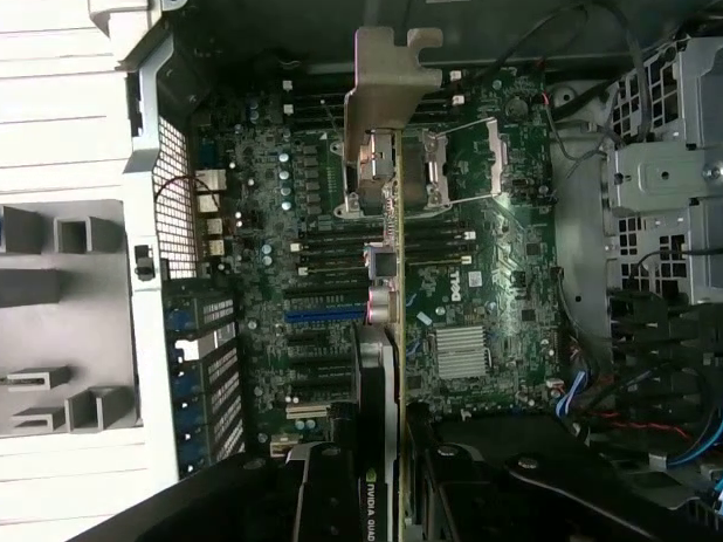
Input: Checking: how far is the gpu at x=394, y=344 from my camera right now in cm? A rough figure will do. Tell me briefly.
Output: From where the picture was taken, the gpu at x=394, y=344 is about 15 cm away.
Input: Depth estimate for the CPU socket at x=415, y=177, please. In cm, please. A rough figure will do. Tell me briefly.
Output: The estimated depth of the CPU socket at x=415, y=177 from the camera is 40 cm.
